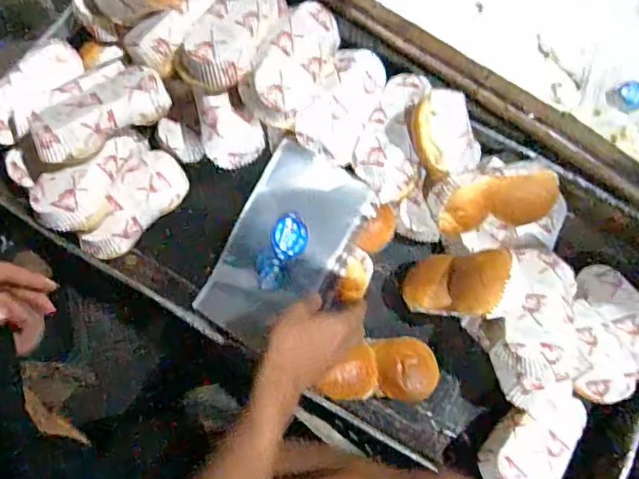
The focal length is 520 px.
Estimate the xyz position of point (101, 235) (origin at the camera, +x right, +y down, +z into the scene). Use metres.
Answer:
(-0.242, -0.005, 0.567)

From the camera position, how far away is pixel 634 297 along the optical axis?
59.5cm

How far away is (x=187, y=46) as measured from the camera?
1.697 ft

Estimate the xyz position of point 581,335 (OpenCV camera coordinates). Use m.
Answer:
(0.280, 0.102, 0.569)

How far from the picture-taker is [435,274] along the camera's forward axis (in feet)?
1.88

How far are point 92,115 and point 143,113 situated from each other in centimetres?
5.1

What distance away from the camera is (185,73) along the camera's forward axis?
0.54m

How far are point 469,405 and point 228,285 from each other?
0.31 meters

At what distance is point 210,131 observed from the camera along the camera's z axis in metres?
0.55

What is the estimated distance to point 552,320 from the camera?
51.9 cm

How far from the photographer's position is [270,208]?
576 millimetres

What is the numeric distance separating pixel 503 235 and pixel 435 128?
176 millimetres

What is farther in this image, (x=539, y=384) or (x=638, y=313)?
(x=638, y=313)

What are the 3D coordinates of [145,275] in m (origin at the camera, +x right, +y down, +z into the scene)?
(-0.199, 0.041, 0.585)

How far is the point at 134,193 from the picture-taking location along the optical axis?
58.7 centimetres

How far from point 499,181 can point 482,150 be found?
4.36 inches

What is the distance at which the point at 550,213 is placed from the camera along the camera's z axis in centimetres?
61.7

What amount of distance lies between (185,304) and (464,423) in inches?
13.69

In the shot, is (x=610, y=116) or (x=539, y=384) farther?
(x=610, y=116)

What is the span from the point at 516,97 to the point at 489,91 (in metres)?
0.03
